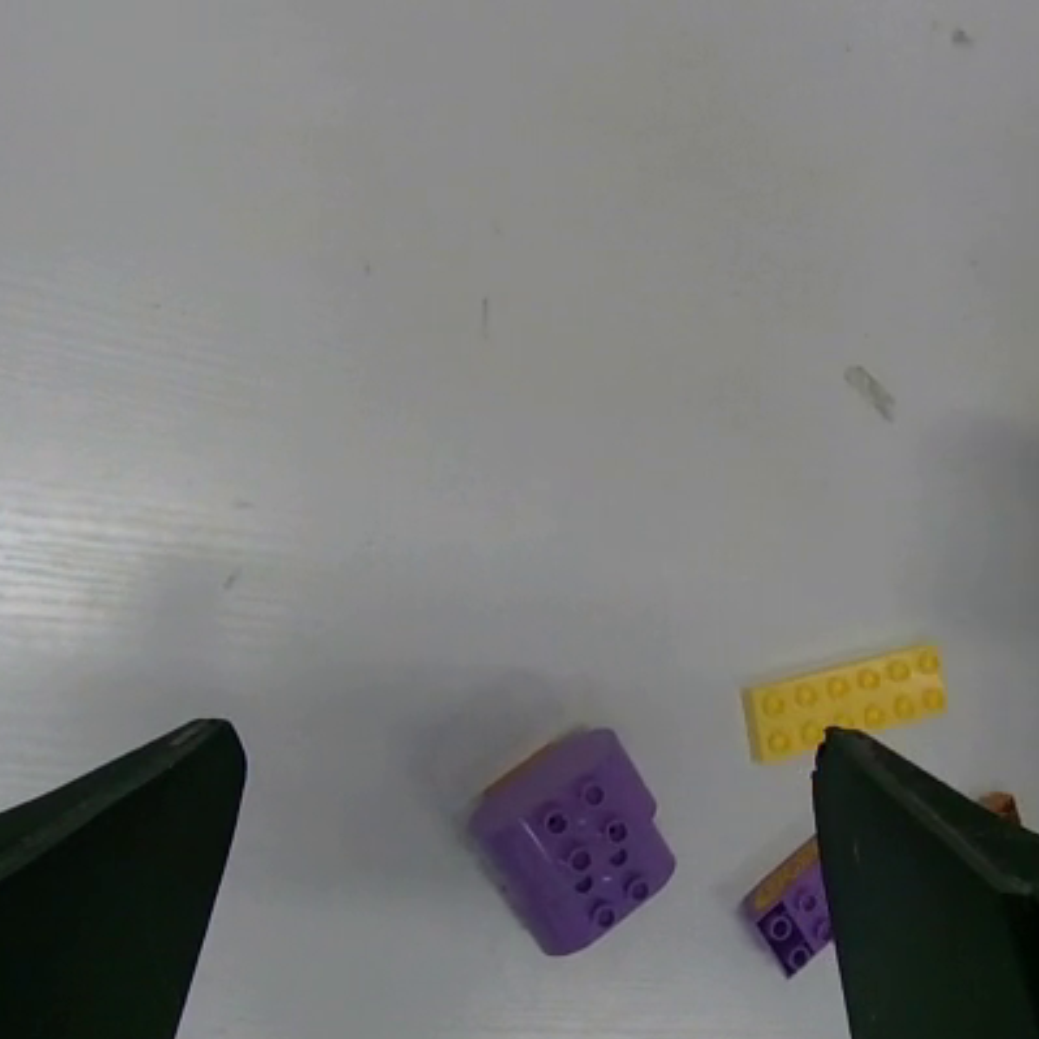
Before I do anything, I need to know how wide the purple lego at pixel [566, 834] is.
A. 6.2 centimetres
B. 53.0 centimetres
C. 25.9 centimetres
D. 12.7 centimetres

A

